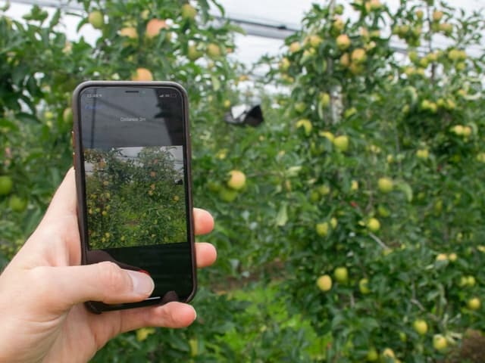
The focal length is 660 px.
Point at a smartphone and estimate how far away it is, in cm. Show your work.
Pixel: (136, 183)
Opposite edges: (120, 83), (154, 303)
Size in pixels = √((154 - 120)² + (303 - 83)²) = 223 px
True size ≈ 14.8 cm
Distance from the camera = focal length × true size / size in pixels = 660 × 14.8 / 223 = 43.8 cm
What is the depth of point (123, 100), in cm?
43.8
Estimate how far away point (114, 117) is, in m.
0.435
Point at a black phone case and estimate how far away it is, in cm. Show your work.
Pixel: (81, 187)
Opposite edges: (117, 81), (140, 305)
Size in pixels = √((140 - 117)² + (305 - 81)²) = 225 px
True size ≈ 14.4 cm
Distance from the camera = focal length × true size / size in pixels = 660 × 14.4 / 225 = 42.2 cm
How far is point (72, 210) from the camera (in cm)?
43.2
